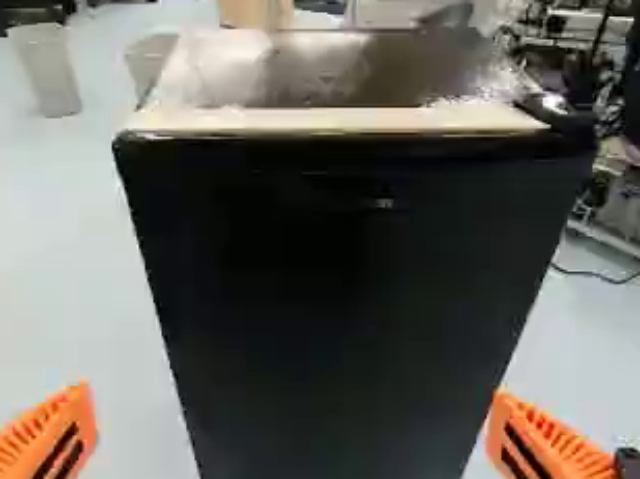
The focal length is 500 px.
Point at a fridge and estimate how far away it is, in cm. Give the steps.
Position in the image: (330, 320)
Edge pixels: (147, 279), (544, 275)
Size in the image = √((544 − 147)² + (279 − 275)²) = 397 px
Physical size ≈ 46.2 cm
Distance = focal length × physical size / size in the image = 500 × 46.2 / 397 = 58.2 cm
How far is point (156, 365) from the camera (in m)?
1.330
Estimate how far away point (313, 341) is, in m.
0.642
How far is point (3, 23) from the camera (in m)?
4.021
